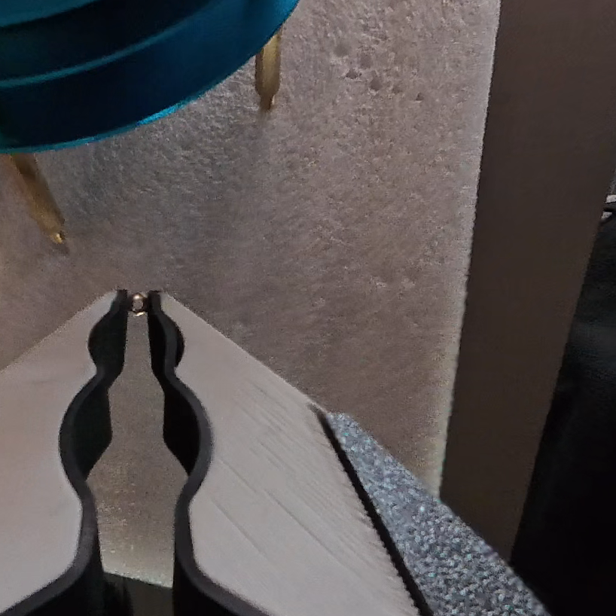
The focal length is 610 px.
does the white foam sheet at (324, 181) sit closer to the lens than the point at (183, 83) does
No.

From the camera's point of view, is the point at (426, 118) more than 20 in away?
No.

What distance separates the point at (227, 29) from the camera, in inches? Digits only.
4.6

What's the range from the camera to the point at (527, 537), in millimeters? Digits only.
174

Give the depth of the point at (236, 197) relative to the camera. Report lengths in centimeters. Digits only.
17.7

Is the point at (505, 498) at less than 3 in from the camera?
No.

